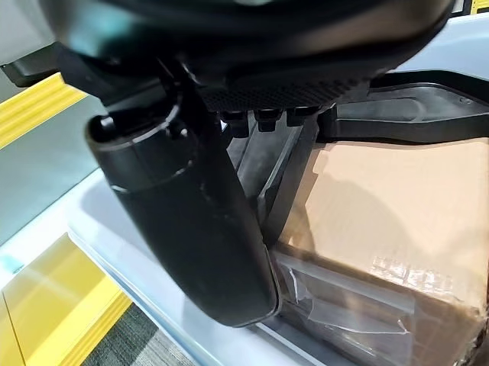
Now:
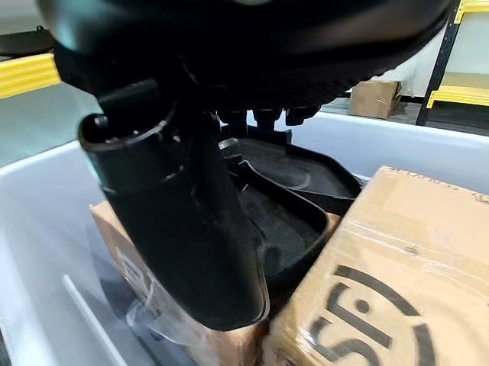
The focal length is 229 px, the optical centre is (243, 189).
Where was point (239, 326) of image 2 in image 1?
on the gripper
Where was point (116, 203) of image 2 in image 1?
on the gripper
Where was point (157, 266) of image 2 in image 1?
on the gripper
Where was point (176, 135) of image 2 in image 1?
on the gripper
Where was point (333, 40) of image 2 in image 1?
on the gripper
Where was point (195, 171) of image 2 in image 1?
on the gripper
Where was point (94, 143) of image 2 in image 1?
on the gripper
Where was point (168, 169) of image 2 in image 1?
on the gripper
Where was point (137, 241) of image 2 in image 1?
on the gripper
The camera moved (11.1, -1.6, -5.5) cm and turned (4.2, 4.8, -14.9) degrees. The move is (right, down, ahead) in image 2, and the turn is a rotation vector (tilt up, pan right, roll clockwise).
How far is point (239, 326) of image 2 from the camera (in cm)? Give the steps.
Match in image 1: it moves with the camera, so can't triangulate
Depth ≈ 8.0 cm
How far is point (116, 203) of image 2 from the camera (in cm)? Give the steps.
Match in image 1: it moves with the camera, so can't triangulate
Depth ≈ 5.5 cm
